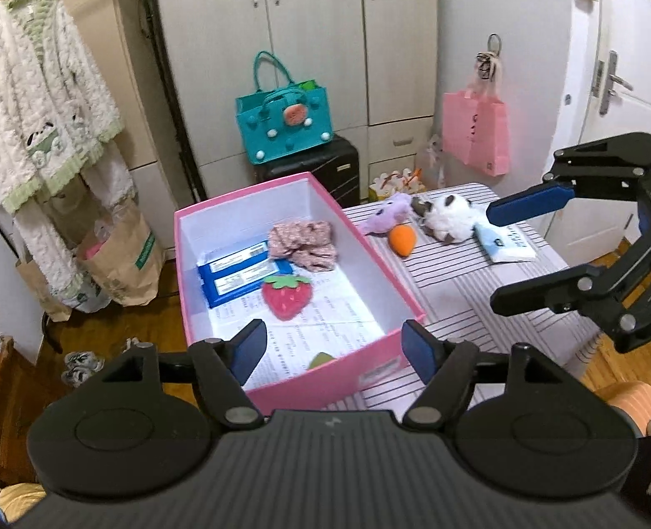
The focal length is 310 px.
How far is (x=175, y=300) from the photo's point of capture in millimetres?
1279

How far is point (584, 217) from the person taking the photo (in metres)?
0.938

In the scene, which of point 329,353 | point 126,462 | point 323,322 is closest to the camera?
point 126,462

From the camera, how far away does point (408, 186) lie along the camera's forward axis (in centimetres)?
133.7

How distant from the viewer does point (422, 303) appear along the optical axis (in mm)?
405

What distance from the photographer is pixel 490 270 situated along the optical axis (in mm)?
434

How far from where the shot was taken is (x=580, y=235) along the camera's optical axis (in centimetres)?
102.1

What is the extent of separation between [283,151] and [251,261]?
2.095 feet

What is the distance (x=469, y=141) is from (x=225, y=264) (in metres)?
0.982

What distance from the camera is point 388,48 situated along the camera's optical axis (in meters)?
0.989

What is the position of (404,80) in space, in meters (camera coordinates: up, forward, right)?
(0.761, 1.108, 0.328)

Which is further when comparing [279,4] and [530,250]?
[279,4]

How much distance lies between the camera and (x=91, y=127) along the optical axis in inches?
29.33

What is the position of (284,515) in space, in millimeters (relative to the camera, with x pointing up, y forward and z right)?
(-38, 36, -6)

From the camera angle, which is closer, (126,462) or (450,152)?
(126,462)

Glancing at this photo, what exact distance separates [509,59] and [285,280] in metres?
1.011

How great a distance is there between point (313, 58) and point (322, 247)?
0.870 metres

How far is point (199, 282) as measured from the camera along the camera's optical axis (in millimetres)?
429

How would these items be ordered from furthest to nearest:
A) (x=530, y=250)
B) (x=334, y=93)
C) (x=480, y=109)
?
1. (x=334, y=93)
2. (x=480, y=109)
3. (x=530, y=250)

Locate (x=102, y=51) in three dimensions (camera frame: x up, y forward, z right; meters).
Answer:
(0.744, 0.690, -0.800)

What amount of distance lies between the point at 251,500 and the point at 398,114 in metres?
1.398

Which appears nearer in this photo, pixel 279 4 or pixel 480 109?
pixel 279 4

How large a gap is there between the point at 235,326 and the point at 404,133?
1214 millimetres
